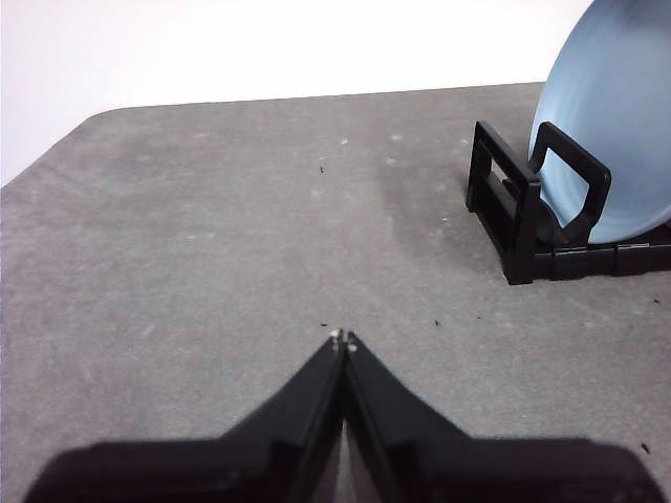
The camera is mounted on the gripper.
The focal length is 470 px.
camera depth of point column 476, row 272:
0.355 m
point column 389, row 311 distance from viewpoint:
0.325 m
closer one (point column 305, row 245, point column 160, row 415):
point column 160, row 415
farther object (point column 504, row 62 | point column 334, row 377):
point column 504, row 62
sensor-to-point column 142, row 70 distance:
0.728 m
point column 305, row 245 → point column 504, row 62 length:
0.543 m
